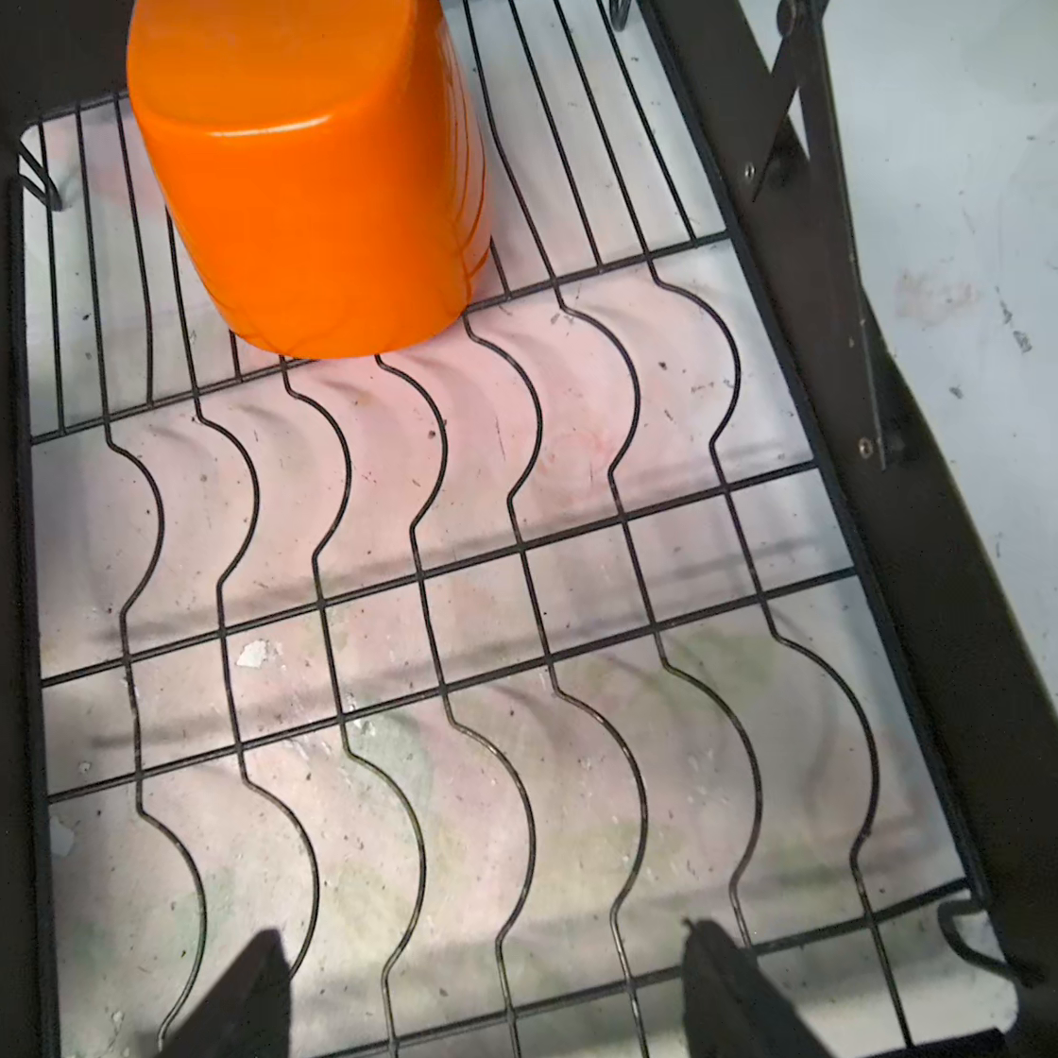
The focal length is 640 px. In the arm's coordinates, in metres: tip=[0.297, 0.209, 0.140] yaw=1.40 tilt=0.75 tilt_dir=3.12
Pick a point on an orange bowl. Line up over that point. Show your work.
Orange bowl: at (310, 178)
Spot straight below the gripper: (520, 864)
Gap right in the picture ≈ -0.053 m
Gap up in the picture ≈ 0.186 m
Picture right, in the arm's axes = (cos(yaw), sin(yaw)) = (cos(1.40), sin(1.40)) = (0.170, 0.985)
Picture up, in the arm's axes = (-sin(yaw), cos(yaw)) = (-0.985, 0.170)
Move = gap right · picture right + gap up · picture up = -0.053 · (0.170, 0.985) + 0.186 · (-0.985, 0.170) = (-0.192, -0.021) m
Goal = tip + move = (0.297, 0.209) + (-0.192, -0.021) = (0.105, 0.188) m
Distance to move = √((-0.192)² + (-0.021)²) = 0.193 m
Lined up already (within 0.02 m)? 0.193 ≥ 0.02, so no
